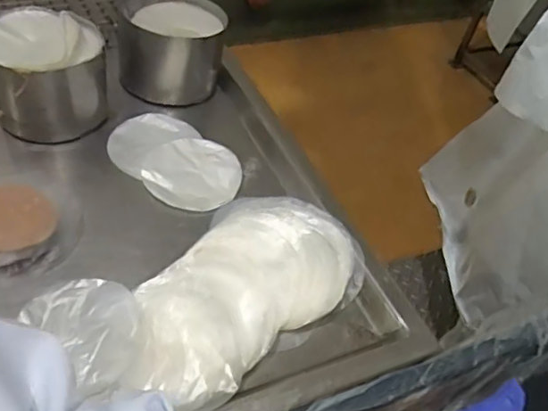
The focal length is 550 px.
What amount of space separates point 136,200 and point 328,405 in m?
0.317

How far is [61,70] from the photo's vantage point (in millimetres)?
622

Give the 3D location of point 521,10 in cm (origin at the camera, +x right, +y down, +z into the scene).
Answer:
(33.5, -26.7, 77.8)

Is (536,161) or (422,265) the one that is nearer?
(536,161)

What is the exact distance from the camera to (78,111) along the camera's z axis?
26.64 inches

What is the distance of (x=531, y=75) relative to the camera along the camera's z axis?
0.753 metres

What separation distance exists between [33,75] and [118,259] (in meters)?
0.237

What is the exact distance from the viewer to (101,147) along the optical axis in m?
0.679

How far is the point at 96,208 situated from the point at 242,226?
172 millimetres

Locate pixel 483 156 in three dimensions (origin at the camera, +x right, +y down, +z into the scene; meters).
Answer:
(0.377, -0.089, 1.032)

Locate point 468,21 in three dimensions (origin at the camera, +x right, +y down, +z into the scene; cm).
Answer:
(88.4, -84.5, 259.8)

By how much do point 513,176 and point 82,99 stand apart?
2.188ft

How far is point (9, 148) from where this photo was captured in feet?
2.181

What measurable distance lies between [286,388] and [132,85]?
495 millimetres

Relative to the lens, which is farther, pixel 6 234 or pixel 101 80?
pixel 101 80

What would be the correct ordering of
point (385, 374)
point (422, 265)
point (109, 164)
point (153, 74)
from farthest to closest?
point (422, 265) > point (153, 74) > point (109, 164) > point (385, 374)

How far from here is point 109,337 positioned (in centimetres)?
51.3

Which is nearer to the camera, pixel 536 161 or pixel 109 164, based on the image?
pixel 109 164

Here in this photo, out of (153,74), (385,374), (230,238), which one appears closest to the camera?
(385,374)

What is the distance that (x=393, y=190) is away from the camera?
195.0 cm

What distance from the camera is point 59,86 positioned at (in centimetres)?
64.1

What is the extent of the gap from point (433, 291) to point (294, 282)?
828mm

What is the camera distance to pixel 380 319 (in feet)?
1.946
